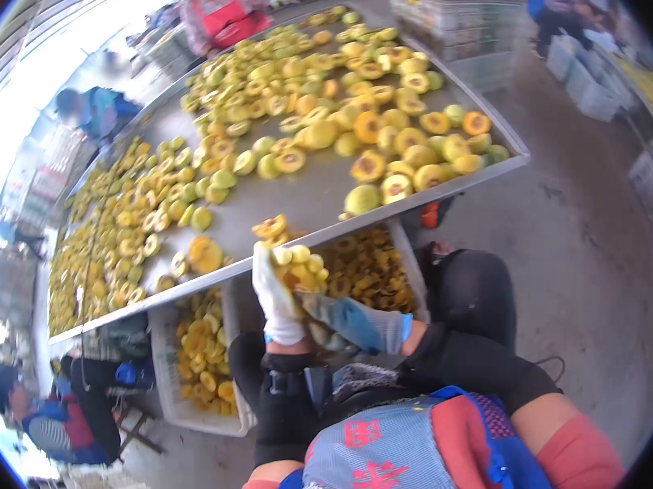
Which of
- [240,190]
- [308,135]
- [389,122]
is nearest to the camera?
[389,122]

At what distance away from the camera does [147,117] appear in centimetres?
93.1

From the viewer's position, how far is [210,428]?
21.68 inches

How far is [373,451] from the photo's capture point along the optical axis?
0.181m

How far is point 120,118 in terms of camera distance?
3.326ft

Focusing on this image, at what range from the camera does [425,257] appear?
797mm

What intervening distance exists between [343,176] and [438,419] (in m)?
0.448

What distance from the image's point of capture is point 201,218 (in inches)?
21.56

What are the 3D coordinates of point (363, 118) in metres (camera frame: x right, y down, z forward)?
(0.076, -0.259, 0.466)

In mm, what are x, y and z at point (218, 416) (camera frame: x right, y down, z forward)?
(-340, 554, 607)

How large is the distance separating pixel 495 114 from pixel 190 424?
1.185m

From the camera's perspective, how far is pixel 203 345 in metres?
0.589

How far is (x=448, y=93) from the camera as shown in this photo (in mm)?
495

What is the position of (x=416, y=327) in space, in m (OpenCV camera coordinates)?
(0.115, 0.106, 0.293)

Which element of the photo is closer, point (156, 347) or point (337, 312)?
point (337, 312)

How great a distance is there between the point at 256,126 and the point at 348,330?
1.964 feet

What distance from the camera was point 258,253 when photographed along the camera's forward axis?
0.327 metres

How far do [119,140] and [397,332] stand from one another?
1535mm

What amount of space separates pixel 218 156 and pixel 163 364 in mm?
701

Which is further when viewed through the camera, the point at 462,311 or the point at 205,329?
the point at 205,329

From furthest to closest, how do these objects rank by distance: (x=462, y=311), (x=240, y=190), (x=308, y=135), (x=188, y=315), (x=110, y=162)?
(x=110, y=162) > (x=188, y=315) > (x=240, y=190) > (x=308, y=135) > (x=462, y=311)

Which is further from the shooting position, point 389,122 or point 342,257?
point 342,257

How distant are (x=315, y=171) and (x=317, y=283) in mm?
278
